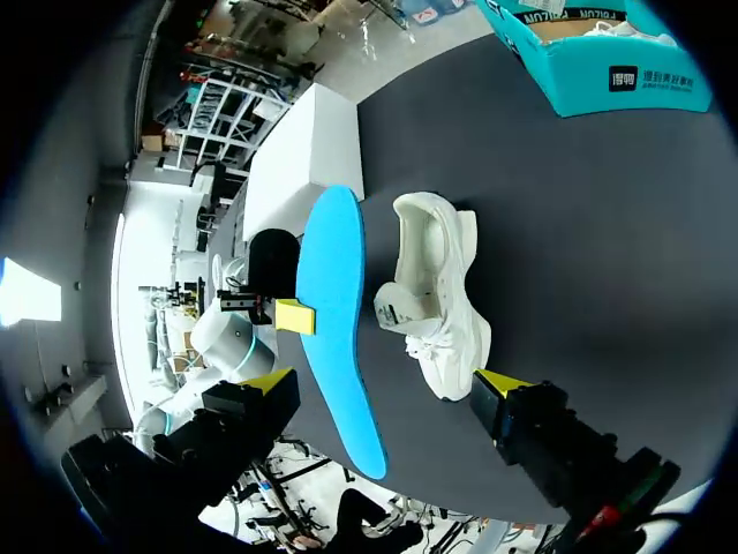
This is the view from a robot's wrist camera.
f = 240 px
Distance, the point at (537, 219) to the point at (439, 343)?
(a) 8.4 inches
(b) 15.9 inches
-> a
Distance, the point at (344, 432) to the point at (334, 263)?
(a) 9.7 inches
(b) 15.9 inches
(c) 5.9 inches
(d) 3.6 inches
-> c
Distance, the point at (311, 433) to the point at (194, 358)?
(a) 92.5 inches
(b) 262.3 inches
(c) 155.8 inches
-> c
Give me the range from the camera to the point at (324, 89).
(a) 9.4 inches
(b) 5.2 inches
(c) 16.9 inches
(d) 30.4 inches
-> c
